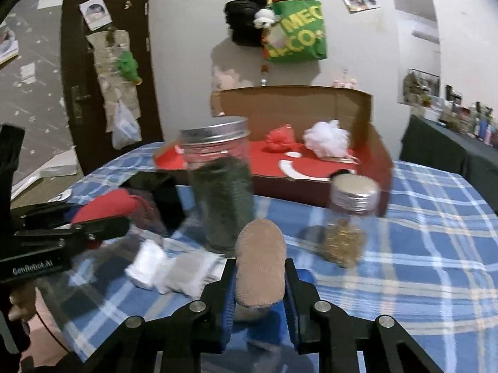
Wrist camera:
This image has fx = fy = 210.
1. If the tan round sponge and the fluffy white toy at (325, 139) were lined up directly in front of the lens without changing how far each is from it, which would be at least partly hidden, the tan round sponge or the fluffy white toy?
the fluffy white toy
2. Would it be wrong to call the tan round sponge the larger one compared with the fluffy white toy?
yes
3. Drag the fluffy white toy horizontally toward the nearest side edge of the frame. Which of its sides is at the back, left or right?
left
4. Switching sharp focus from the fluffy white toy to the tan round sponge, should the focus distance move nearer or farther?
nearer
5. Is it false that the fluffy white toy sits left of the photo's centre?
yes
